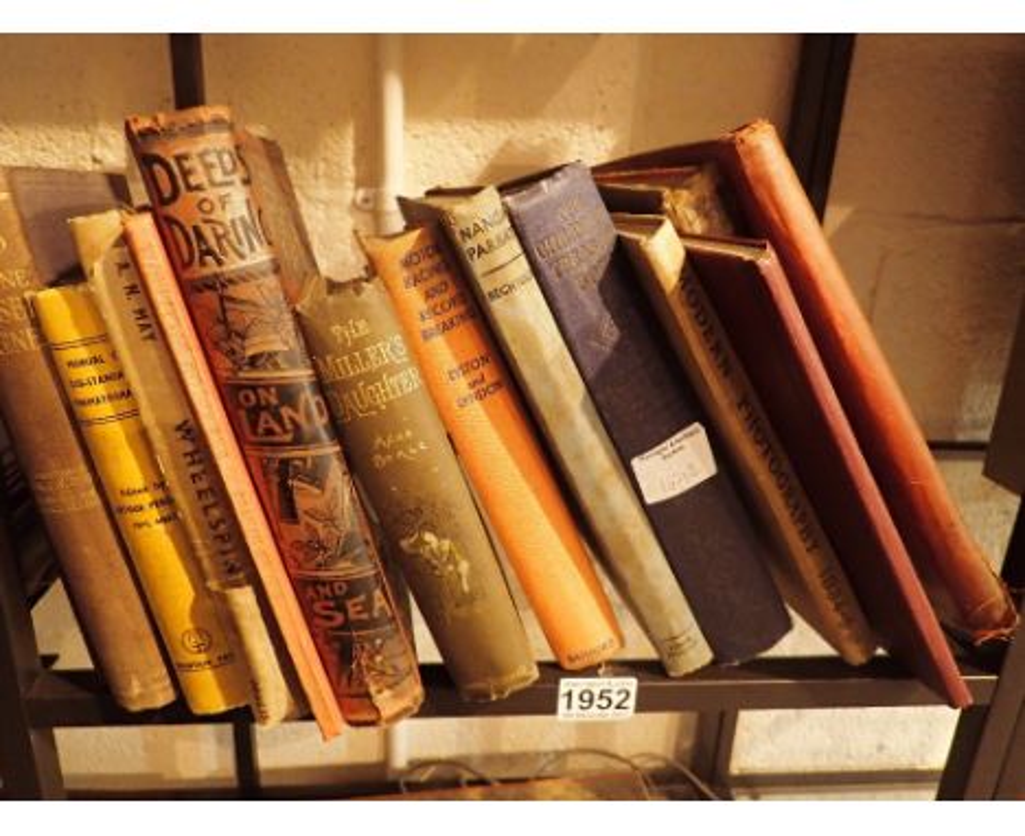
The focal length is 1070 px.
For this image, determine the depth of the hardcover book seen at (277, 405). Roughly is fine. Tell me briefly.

It's about 16 in away.

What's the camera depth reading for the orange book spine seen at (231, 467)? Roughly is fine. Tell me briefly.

It's 16 in away.

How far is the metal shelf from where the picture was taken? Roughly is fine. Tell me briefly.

I'd estimate 18 in.

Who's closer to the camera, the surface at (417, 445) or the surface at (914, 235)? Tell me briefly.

The surface at (417, 445) is closest.

